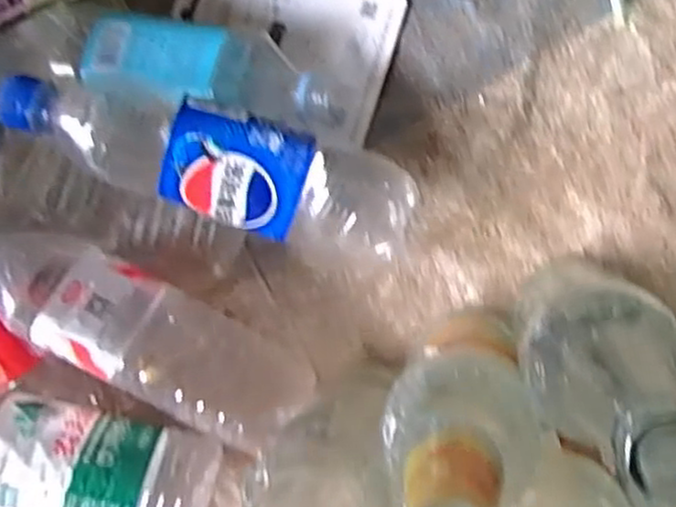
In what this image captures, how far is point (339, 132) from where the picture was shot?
18.28 inches

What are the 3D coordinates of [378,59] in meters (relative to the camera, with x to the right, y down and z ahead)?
(0.026, -0.125, 0.464)

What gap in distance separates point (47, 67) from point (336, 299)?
228 mm

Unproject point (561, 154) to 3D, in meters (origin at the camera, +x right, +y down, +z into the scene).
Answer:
(0.138, -0.061, 0.439)

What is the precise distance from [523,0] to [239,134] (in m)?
0.20

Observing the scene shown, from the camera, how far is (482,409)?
29.0 cm

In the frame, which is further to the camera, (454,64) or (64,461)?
(454,64)

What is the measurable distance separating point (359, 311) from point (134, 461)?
15.9 centimetres

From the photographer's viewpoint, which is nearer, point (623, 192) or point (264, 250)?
point (623, 192)

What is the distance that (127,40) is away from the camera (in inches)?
17.53

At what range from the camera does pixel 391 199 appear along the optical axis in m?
0.42

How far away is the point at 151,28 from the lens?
0.45 meters

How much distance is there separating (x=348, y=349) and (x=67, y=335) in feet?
0.56

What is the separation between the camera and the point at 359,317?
474 mm

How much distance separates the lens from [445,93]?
458 mm

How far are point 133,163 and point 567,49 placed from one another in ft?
0.89

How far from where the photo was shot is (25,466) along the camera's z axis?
408 millimetres

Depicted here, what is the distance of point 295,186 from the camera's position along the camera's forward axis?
0.41 m

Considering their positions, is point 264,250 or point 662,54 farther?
point 264,250

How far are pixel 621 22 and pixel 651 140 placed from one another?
0.08 metres

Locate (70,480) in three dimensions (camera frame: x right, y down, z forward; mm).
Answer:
(-144, 122, 410)
